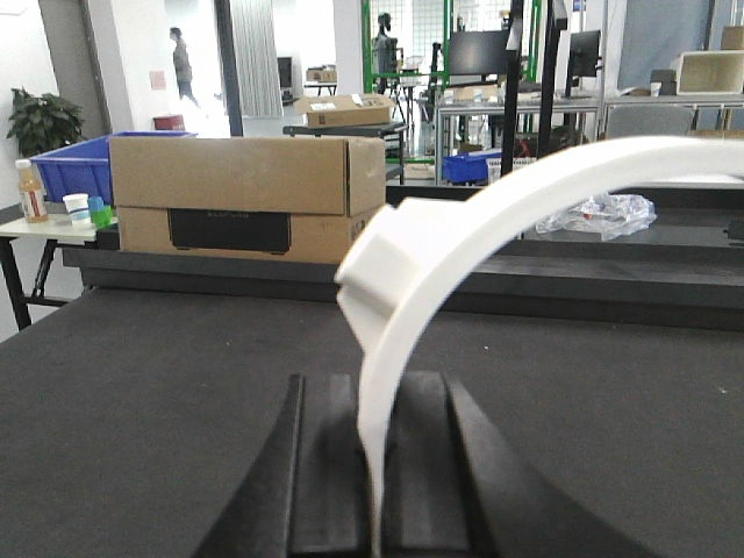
Operator: Any idea how wide the cardboard box seen at (262, 198) is?
Robot: about 0.21 meters
Operator: how long the cardboard box seen at (262, 198) is?
Robot: about 0.50 meters
Operator: Give me the range from the camera to the blue bin seen at (78, 167).
Robot: about 1.67 meters
